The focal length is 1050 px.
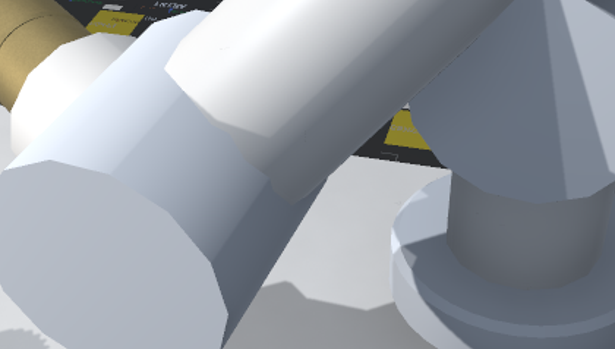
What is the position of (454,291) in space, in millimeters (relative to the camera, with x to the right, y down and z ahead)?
(74, 58, 524)

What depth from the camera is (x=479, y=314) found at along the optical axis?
20.08 inches

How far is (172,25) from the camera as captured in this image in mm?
442

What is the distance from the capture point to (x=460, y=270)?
536mm

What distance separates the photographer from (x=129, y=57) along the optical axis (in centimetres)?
42.8

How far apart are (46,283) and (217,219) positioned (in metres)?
0.082

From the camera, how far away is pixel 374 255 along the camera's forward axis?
59.8 centimetres

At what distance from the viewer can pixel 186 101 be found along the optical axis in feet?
1.291

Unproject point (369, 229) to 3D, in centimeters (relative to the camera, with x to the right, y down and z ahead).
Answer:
(3.7, 3.2, 61.7)

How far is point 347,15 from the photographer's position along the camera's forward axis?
15.37 inches

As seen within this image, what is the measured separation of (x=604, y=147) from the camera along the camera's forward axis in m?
0.439

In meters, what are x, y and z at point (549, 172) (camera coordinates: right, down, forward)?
(0.105, -0.001, 0.456)

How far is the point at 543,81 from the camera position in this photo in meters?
0.432
